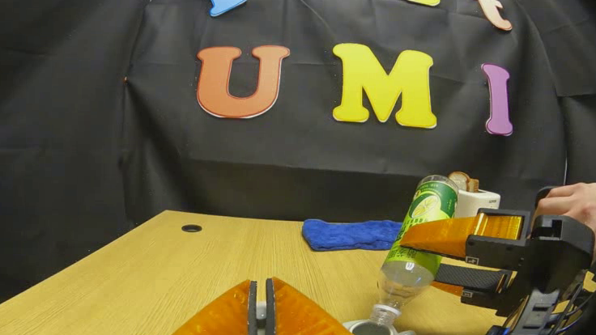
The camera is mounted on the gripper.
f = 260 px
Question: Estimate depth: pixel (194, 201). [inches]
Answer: 29.9 in

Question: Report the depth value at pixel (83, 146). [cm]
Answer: 56.7 cm

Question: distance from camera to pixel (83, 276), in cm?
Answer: 25.1 cm

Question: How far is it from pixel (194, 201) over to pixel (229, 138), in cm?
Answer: 25.3 cm

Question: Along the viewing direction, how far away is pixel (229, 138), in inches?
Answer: 29.1 in

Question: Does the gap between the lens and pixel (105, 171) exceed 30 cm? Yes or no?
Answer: yes

